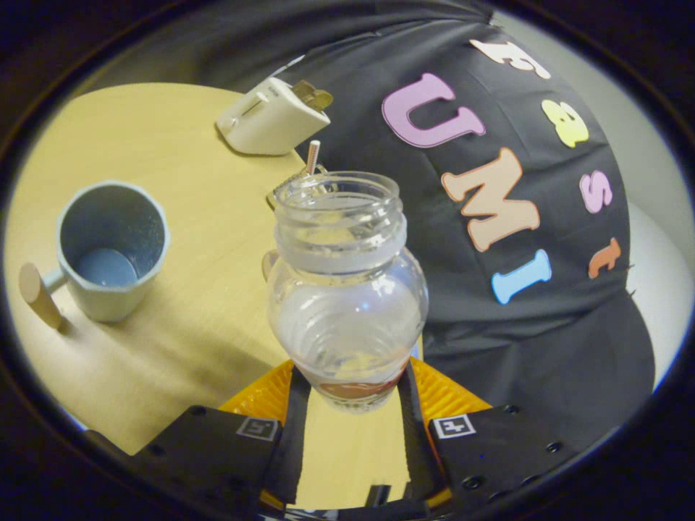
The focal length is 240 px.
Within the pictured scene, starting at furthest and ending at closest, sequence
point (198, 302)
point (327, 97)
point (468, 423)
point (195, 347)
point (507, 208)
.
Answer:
point (507, 208)
point (327, 97)
point (198, 302)
point (195, 347)
point (468, 423)

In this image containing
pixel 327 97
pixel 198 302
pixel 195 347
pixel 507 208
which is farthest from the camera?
pixel 507 208

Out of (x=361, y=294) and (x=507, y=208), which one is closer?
(x=361, y=294)

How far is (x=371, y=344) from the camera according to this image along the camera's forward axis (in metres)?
0.073

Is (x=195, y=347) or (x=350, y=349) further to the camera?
(x=195, y=347)

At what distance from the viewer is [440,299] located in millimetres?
854

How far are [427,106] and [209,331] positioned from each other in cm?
89.0

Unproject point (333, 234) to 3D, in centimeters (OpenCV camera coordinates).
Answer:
(-0.4, -0.8, 6.0)

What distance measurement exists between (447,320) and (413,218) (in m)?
0.489

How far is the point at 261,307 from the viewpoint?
287mm

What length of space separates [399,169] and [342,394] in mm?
776

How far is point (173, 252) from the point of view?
21.2cm

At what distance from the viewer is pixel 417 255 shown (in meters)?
0.820

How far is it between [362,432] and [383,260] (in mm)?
393

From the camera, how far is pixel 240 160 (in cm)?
38.1

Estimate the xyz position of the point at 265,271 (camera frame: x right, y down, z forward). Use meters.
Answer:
(-0.115, 0.017, 0.320)

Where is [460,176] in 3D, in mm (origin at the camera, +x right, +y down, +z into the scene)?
(371, -326, 681)

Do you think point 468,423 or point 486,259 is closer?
point 468,423

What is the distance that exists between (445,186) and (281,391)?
0.794 meters

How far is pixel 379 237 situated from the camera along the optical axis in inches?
2.47

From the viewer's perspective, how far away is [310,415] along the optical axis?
244 millimetres

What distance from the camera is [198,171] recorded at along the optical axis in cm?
28.8

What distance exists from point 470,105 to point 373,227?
0.883 m
